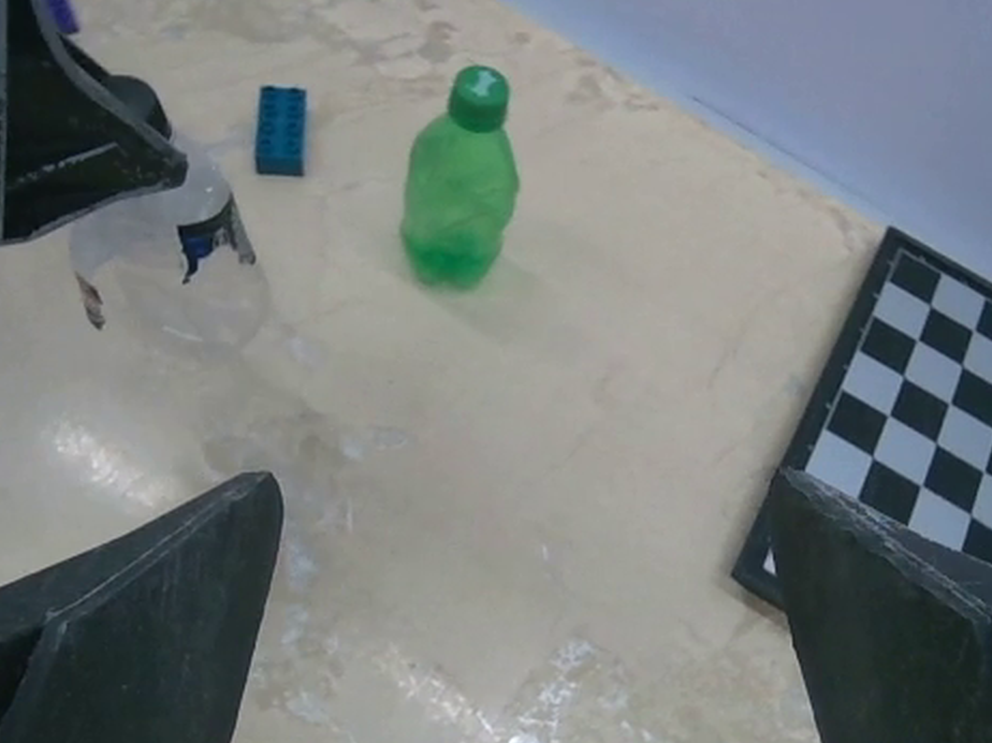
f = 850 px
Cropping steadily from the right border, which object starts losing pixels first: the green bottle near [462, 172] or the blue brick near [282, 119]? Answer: The green bottle.
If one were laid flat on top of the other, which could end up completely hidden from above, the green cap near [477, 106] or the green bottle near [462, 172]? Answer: The green cap.
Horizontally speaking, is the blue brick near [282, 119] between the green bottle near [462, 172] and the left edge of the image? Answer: Yes.
